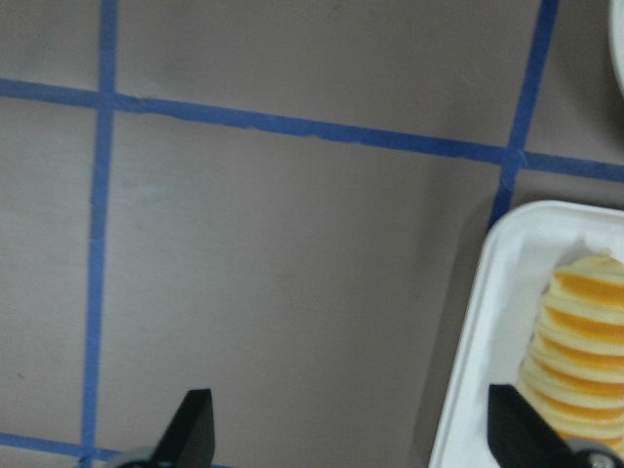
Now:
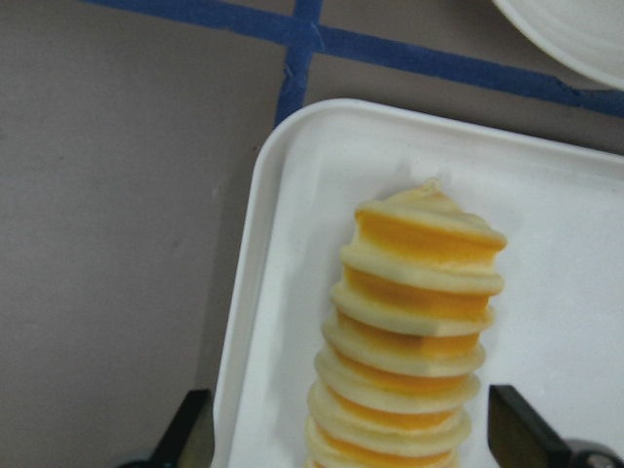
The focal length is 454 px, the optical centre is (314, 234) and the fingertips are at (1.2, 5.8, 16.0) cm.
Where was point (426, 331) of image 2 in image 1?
[616, 353]
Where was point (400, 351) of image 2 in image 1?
[598, 366]
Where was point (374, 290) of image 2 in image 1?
[577, 326]
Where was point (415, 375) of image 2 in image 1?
[607, 382]
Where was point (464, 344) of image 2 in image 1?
out of view
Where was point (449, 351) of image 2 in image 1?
out of view
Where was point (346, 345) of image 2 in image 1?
[555, 363]
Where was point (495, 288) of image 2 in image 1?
out of view
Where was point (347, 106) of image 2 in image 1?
[546, 205]
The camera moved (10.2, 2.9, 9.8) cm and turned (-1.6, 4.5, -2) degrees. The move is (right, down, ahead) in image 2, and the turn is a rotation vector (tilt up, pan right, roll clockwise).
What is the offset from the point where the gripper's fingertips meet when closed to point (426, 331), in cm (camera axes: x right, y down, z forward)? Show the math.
Match in image 1: (616, 353)
Lens distortion: small
With the camera's turn undone = (616, 353) rotated by (1.6, -4.5, 2) degrees = (561, 344)
Shift in x = 561 - 426 = 135 px
Pixels from centre = 561 - 314 = 247 px
Depth = (focal length * move right - pixels from centre * move ahead) / shift = (454 * 10.2 - 247 * 9.8) / 135 = (4630.8 - 2420.6) / 135 = 2210.2 / 135 = 16.4 cm
Right of the camera = (x - centre x) * depth / focal length = (426 - 314) * 16.4 / 454 = 4.0 cm
Down from the camera = (y - centre y) * depth / focal length = (331 - 234) * 16.4 / 454 = 3.5 cm
From the fingertips = (right, down, depth) - fingertips = (4.0, 3.5, 16.4) - (1.2, 5.8, 16.0) = (2.8, -2.3, 0.4) cm
Between the fingers? no
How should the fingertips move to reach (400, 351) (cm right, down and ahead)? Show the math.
Match in image 1: (598, 366)
Lens distortion: small
With the camera's turn undone = (598, 366) rotated by (1.6, -4.5, 2) degrees = (544, 356)
Shift in x = 544 - 400 = 144 px
Pixels from centre = 544 - 314 = 230 px
Depth = (focal length * move right - pixels from centre * move ahead) / shift = (454 * 10.2 - 230 * 9.8) / 144 = (4630.8 - 2254) / 144 = 2376.8 / 144 = 16.5 cm
Right of the camera = (x - centre x) * depth / focal length = (400 - 314) * 16.5 / 454 = 3.1 cm
Down from the camera = (y - centre y) * depth / focal length = (351 - 234) * 16.5 / 454 = 4.3 cm
From the fingertips = (right, down, depth) - fingertips = (3.1, 4.3, 16.5) - (1.2, 5.8, 16.0) = (1.9, -1.5, 0.5) cm
Between the fingers? maybe
